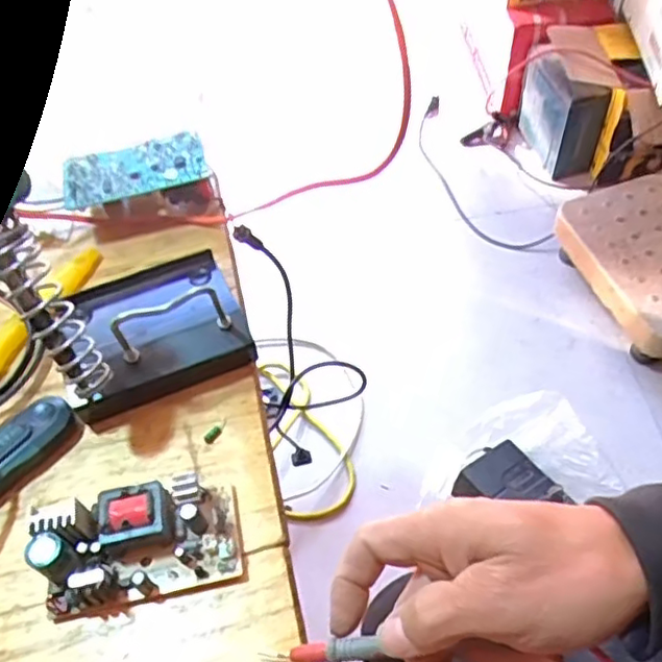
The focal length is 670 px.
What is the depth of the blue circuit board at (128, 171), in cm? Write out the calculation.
Edges: (62, 187), (205, 154)
True size: about 10.2 cm
Apparent size = sqrt((205 - 62)^2 + (187 - 154)^2) = 147 px
Distance from the camera = focal length * true size / apparent size = 670 * 10.2 / 147 = 46.5 cm
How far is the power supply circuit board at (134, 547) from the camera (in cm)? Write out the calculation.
Edges: (25, 562), (237, 513)
True size: about 11.1 cm
Apparent size = sqrt((237 - 25)^2 + (562 - 513)^2) = 218 px
Distance from the camera = focal length * true size / apparent size = 670 * 11.1 / 218 = 34.1 cm
